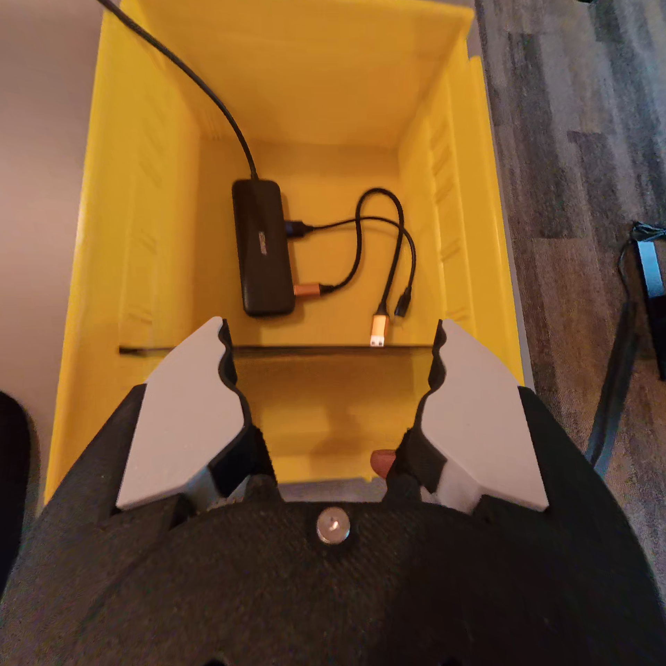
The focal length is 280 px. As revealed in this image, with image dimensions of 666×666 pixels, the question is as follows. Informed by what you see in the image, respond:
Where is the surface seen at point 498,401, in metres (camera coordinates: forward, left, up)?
(0.080, -0.048, -0.020)

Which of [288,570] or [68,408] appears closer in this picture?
[288,570]

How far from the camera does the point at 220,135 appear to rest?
247 millimetres

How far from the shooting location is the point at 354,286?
0.244 metres

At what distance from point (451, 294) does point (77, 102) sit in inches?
13.87

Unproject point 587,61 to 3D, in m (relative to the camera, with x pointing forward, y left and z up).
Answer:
(1.288, -1.174, 1.251)

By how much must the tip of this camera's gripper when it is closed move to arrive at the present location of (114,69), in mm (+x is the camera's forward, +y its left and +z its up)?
(2, 114, 130)

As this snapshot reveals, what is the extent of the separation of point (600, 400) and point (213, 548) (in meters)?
1.416

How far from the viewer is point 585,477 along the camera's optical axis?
6.2 cm

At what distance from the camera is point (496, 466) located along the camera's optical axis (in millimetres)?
64

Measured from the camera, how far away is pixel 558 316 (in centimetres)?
106.3

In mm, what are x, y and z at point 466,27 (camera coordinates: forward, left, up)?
(179, -86, 196)

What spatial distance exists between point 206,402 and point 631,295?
1620 mm

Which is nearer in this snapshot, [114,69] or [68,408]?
[68,408]

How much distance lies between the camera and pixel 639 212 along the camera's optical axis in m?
1.188

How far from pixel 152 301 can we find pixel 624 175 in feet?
6.053

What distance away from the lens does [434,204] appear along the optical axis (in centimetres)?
21.1

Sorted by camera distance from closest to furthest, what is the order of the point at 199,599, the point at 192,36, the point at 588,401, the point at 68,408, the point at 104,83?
the point at 199,599, the point at 68,408, the point at 104,83, the point at 192,36, the point at 588,401

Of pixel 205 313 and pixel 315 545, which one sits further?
pixel 205 313

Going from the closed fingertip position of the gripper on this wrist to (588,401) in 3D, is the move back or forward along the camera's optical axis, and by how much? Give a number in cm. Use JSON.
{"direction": "forward", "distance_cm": 87.6}

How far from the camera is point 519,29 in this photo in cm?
126.9

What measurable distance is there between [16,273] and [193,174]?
154 mm

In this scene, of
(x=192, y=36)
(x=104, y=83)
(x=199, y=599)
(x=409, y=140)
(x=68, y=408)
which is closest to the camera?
(x=199, y=599)

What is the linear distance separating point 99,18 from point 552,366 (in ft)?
4.412

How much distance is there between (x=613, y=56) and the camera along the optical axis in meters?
1.312

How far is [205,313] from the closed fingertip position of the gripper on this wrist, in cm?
13.0

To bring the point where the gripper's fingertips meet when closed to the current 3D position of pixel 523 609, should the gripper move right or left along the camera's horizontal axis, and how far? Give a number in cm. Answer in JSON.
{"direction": "right", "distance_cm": 2.8}
